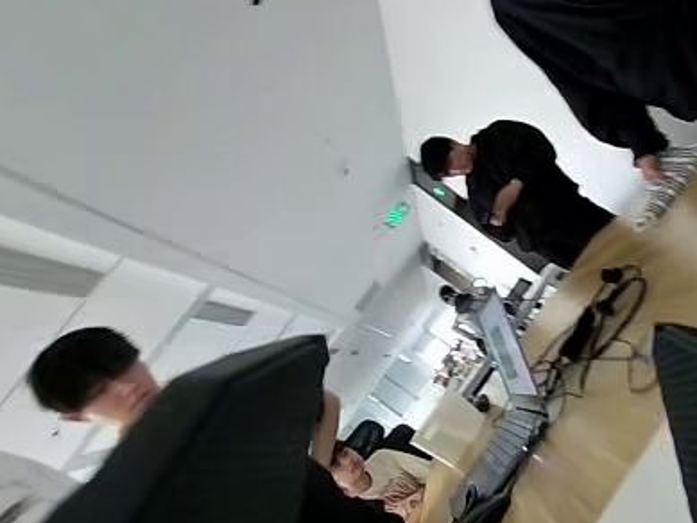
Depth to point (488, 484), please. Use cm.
82.9 cm

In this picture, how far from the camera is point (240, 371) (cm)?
7.6 cm

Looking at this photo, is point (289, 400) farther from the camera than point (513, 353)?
no

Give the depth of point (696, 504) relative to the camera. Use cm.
7.5 cm

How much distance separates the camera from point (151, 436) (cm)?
6.5 cm

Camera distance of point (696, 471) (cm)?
7.4 cm

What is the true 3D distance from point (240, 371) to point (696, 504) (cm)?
7.3 cm

